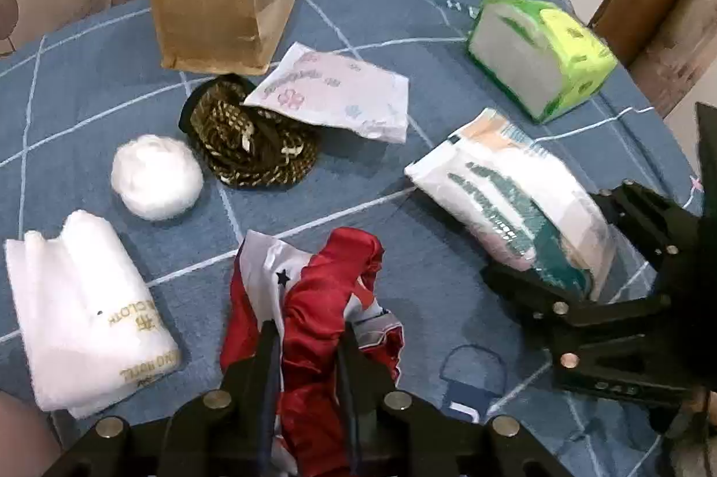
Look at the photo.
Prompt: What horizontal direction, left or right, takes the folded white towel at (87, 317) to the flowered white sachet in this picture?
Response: Right.

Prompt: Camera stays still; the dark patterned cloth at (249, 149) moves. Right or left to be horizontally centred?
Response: Right.

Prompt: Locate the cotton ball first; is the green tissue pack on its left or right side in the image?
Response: Right.

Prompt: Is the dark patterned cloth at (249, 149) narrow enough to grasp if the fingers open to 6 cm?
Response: Yes.

